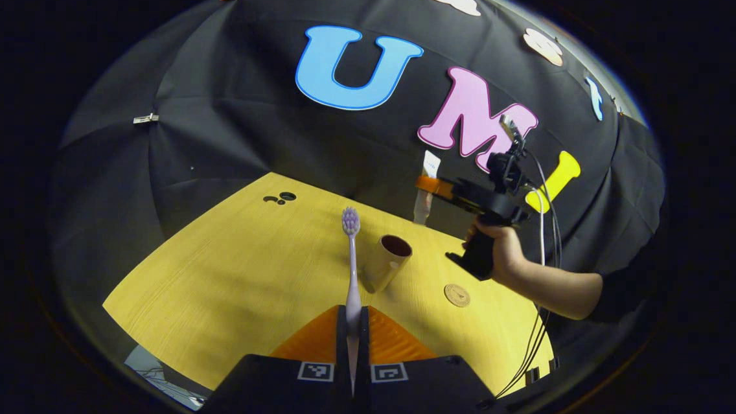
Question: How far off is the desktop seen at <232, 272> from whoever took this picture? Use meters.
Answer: 0.296

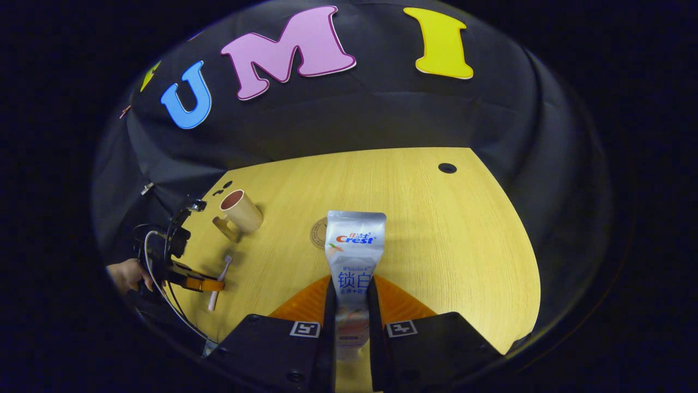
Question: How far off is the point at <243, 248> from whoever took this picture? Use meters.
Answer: 0.364

